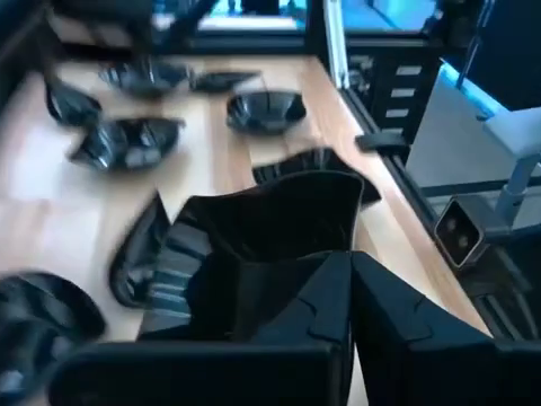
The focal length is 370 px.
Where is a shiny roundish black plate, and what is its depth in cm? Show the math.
Position in the image: (263, 112)
Edges: (228, 112), (306, 112)
Apparent span = 306 - 228 = 78 px
True span ≈ 8.7 cm
Distance from the camera = focal length * true span / apparent span = 370 * 8.7 / 78 = 41.3 cm
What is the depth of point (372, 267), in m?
0.092
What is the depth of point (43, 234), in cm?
28.6
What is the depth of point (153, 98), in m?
0.449
